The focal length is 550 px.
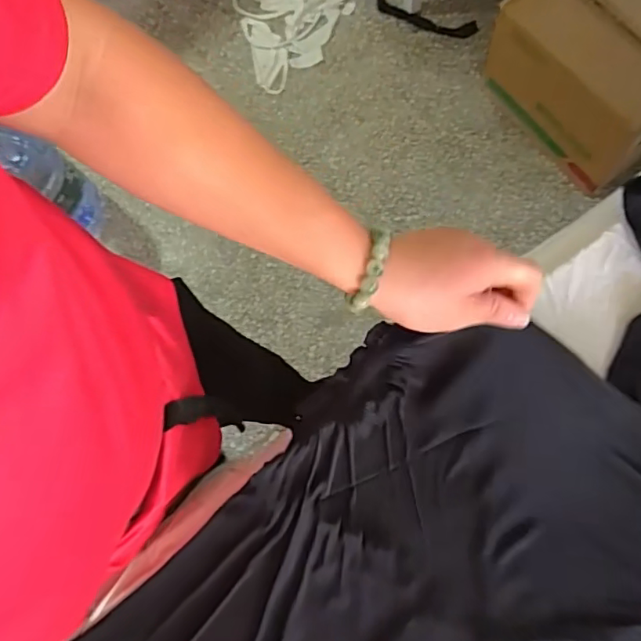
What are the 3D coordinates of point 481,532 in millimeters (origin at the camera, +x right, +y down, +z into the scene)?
(131, 170, 445)

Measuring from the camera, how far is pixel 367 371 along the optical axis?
474 mm

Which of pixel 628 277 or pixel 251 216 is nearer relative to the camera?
pixel 251 216

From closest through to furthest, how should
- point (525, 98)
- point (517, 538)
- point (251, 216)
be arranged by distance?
1. point (251, 216)
2. point (517, 538)
3. point (525, 98)

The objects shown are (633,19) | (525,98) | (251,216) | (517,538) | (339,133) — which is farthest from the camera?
(339,133)

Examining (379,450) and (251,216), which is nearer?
(251,216)

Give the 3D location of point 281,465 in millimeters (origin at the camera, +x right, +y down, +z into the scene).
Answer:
(-30, 116, 457)

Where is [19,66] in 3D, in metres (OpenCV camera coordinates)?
(-0.138, -0.118, 0.255)

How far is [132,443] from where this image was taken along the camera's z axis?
39.1 centimetres

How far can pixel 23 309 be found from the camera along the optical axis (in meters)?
0.27

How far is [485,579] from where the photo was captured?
0.43 metres

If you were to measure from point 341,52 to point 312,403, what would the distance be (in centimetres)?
145.0

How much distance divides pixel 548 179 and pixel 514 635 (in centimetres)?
127.9

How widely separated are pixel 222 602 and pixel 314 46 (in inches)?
64.18

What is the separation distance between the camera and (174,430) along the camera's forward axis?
0.48 metres

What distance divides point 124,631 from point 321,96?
147.9 cm

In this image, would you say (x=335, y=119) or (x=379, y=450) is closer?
(x=379, y=450)

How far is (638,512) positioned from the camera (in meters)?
0.43

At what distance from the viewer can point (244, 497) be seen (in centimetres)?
46.9

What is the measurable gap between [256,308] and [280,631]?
3.444 ft

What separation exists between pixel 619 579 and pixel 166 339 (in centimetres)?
42.0

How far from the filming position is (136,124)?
0.33 metres

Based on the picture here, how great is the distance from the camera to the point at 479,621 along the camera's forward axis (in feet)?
1.40
